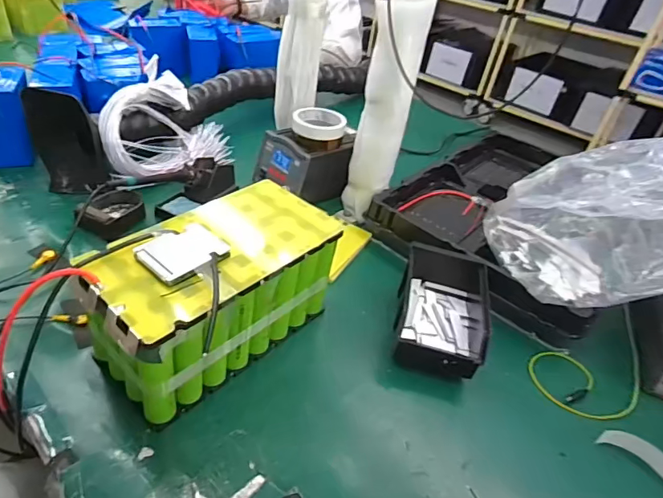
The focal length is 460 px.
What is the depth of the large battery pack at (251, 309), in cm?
54.2
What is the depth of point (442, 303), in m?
0.579
